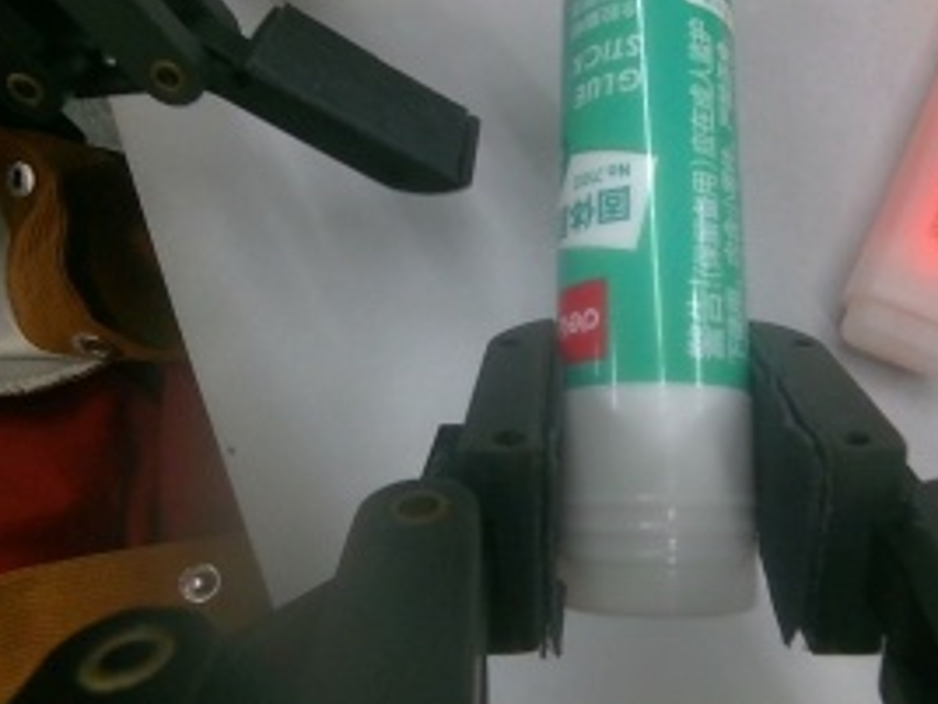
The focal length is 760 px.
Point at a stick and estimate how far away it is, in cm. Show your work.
Location: (656, 264)
Edges: (561, 267), (743, 264)
Span in the image = sqrt((743 - 561)^2 + (267 - 264)^2) = 182 px
Physical span ≈ 2.0 cm
Distance = focal length * physical span / span in the image = 760 * 2.0 / 182 = 8.4 cm
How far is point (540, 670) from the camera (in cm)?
14.4
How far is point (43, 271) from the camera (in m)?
0.239
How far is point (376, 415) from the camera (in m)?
0.161
